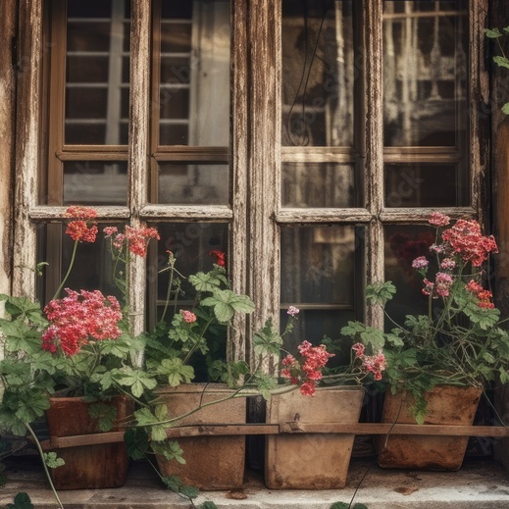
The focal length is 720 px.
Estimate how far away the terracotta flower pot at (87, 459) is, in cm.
199.4
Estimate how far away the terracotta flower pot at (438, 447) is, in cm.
212.1
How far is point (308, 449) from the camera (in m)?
2.057
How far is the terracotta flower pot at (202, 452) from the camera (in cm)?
203.5
